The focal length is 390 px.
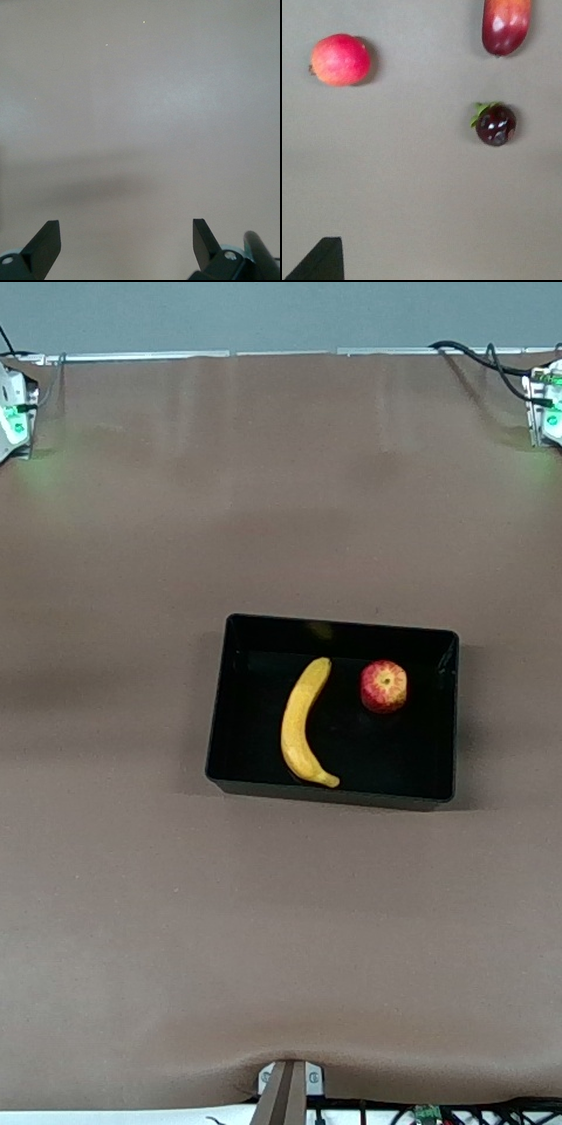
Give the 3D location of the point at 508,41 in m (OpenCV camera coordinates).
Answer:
(0.116, -0.132, 0.503)

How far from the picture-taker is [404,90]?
23.69 inches

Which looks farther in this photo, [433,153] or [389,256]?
[389,256]

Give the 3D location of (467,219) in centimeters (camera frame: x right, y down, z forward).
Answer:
(7.3, 12.5, 62.0)

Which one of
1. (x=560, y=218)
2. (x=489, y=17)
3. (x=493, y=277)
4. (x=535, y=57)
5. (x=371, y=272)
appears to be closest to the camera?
(x=489, y=17)

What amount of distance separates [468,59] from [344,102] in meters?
0.21

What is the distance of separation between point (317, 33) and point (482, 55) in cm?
25.8

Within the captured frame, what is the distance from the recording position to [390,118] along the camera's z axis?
616 millimetres

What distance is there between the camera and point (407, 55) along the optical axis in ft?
1.93

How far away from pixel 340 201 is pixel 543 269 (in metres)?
0.34

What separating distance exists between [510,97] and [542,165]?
115 mm

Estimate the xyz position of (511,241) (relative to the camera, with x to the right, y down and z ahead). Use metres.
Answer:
(0.142, 0.160, 0.610)

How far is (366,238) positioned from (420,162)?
16.0 cm

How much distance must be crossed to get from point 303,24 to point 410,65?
0.588 feet

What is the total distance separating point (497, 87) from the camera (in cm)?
56.6

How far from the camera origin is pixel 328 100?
634 mm

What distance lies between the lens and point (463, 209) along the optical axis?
0.62 m

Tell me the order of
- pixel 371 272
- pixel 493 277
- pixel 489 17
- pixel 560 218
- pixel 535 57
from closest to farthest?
1. pixel 489 17
2. pixel 535 57
3. pixel 560 218
4. pixel 493 277
5. pixel 371 272

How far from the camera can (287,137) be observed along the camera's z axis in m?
0.66

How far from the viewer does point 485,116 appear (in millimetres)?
533

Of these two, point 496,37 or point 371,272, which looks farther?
point 371,272

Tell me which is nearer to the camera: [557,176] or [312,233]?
[557,176]

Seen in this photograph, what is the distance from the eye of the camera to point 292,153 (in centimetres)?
66.7
